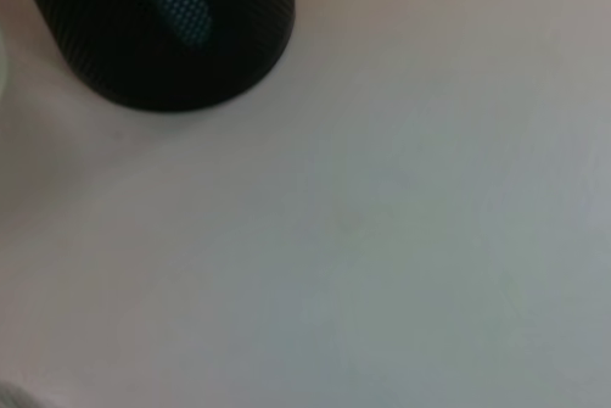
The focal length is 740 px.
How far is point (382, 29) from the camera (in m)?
0.252
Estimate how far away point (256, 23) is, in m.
0.220
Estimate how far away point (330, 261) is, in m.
0.223
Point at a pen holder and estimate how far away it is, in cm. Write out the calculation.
Location: (163, 51)
Endpoints: (57, 45), (286, 45)
Size in the image = 286 − 57 = 229 px
True size ≈ 6.9 cm
Distance = focal length × true size / size in the image = 740 × 6.9 / 229 = 22.3 cm
